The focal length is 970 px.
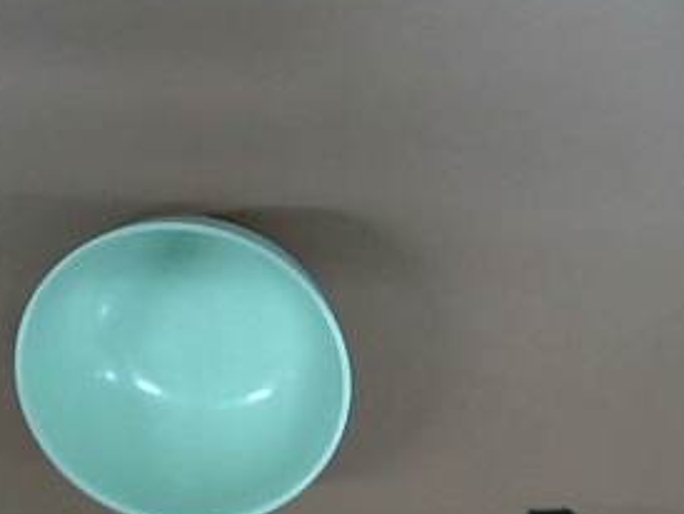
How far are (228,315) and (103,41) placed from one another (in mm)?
129

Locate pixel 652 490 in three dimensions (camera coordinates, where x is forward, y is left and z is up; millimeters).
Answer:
(455, -141, -106)

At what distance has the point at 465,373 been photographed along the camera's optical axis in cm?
43.8

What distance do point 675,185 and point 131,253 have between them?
0.23m

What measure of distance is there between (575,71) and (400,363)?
0.15 meters

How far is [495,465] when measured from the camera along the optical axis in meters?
0.46

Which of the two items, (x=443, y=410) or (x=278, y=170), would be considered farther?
(x=443, y=410)

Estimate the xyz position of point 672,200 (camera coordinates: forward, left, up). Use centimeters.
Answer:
(40.5, -13.7, 2.4)

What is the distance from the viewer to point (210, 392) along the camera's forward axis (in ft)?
1.44

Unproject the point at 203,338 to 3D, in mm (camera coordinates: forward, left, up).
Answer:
(430, 61, -35)

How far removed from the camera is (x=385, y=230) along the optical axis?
41.6 cm

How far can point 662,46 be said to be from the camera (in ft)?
1.25

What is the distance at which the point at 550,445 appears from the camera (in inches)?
17.68

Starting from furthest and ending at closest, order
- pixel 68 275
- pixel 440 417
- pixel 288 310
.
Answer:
pixel 440 417, pixel 288 310, pixel 68 275

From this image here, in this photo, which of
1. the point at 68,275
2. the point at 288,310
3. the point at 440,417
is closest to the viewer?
the point at 68,275

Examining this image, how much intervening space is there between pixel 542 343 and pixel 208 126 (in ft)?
0.57

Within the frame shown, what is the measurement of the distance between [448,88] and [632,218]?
96 mm

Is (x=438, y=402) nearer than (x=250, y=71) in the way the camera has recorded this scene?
No

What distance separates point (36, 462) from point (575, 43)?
0.31 meters

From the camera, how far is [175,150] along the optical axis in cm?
40.7

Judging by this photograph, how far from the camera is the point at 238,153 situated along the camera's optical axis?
0.41 metres

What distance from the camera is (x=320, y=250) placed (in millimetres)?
421

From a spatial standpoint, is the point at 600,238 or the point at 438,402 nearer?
the point at 600,238
